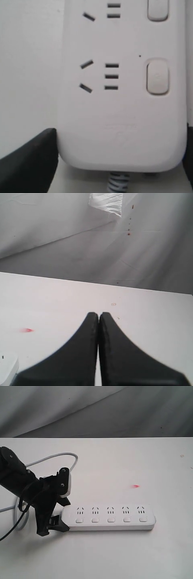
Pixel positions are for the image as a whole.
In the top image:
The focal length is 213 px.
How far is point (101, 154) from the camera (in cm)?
10.9
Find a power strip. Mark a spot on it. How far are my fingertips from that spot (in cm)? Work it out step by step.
Where the fingertips would meet: at (122, 151), depth ≈ 12.0 cm
Power strip: at (120, 99), depth ≈ 11.2 cm
Forward = object depth - fingertip depth = 11.2 - 12.0 = -0.8 cm
Right of the fingertips ≈ -0.1 cm
Down from the fingertips ≈ -2.9 cm
Distance = √(forward² + right² + down²) = √((-0.8)² + (-0.1)² + (-2.9)²) = 3.0 cm
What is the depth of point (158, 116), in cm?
11.0
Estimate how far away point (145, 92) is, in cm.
11.2
